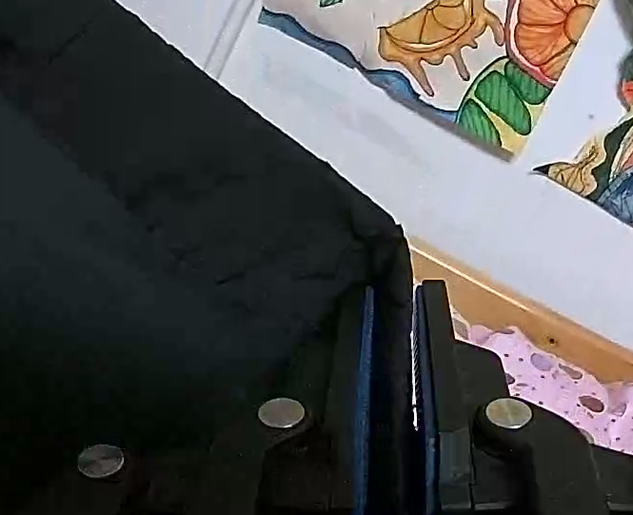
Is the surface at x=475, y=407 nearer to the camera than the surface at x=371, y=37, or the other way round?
the surface at x=475, y=407
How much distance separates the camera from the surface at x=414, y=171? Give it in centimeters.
about 49 cm
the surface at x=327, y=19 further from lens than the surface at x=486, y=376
yes
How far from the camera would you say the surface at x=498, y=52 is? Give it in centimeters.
about 44 cm
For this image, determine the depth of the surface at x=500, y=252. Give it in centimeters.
about 50 cm
